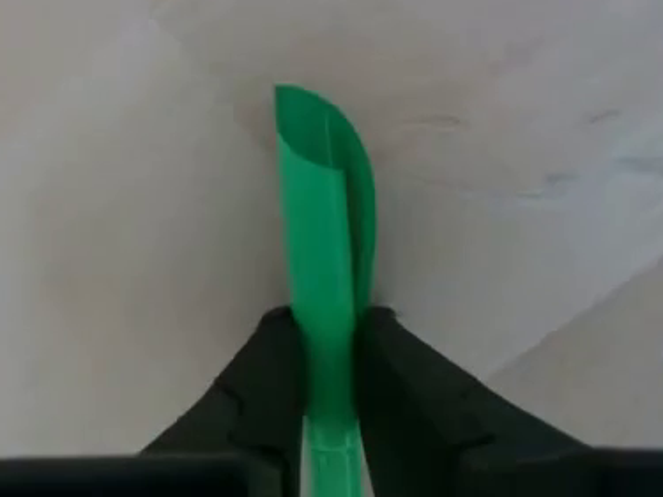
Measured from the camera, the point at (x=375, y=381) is 87 millimetres away.
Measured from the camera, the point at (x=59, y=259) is 94 millimetres away.
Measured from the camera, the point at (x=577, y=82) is 90 millimetres away.
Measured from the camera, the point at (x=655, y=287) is 98 millimetres away.
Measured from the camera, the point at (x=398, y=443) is 79 millimetres away.
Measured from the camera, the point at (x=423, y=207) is 94 millimetres away.
